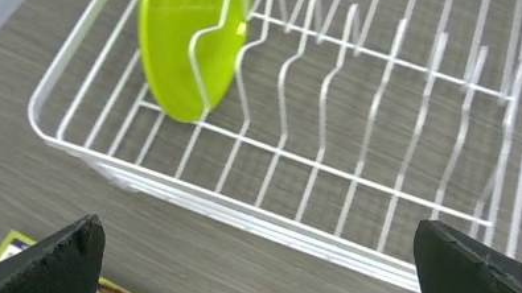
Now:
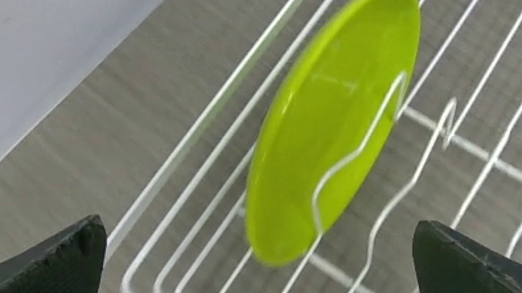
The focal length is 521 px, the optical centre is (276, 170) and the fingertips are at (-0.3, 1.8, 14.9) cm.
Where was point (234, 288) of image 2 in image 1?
[155, 148]
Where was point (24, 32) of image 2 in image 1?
out of view
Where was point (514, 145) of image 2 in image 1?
[336, 31]
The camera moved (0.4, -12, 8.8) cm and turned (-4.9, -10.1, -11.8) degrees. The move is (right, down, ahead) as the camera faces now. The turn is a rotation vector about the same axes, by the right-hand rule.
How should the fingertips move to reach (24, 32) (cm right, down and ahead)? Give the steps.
Same point in image 1: out of view, so can't triangulate
Estimated depth ≈ 32.0 cm
Right of the camera ≈ -15.6 cm
Down from the camera ≈ -8.6 cm
Offset = (right, down, depth) - fingertips = (-15.6, -8.6, 32.0) - (-0.3, 1.8, 14.9) = (-15.3, -10.4, 17.1) cm
Between the fingers? no
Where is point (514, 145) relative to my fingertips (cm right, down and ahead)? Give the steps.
Same point in image 1: (336, 31)
Lens distortion: small
With the camera's turn undone = (336, 31) rotated by (4.9, 10.1, 11.8) degrees = (469, 1)
Parallax in y = 1 - 145 = -144 px
Pixels from centre = 1 - 170 = -169 px
Depth = (focal length * move down - pixels from centre * move ahead) / parallax = (521 * (-12) - (-169) * 8.8) / (-144) = (-6252 - (-1487.2)) / (-144) = -4764.8 / (-144) = 33.1 cm
Right of the camera ≈ 15.3 cm
Down from the camera ≈ -1.6 cm
Offset = (right, down, depth) - fingertips = (15.3, -1.6, 33.1) - (-0.3, 1.8, 14.9) = (15.6, -3.4, 18.2) cm
Between the fingers? no
